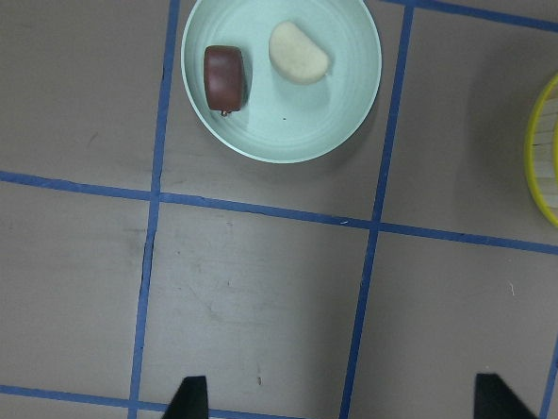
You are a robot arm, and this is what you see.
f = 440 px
For the fingers to line up with the buns @ <299, 53>, the hand should shift 1.8 cm to the left.
The TCP, moving up or down in the tool frame to center on the buns @ <299, 53>, needs to go 20.2 cm up.
The remaining forward travel before the fingers are even with the buns @ <299, 53> is 29.9 cm.
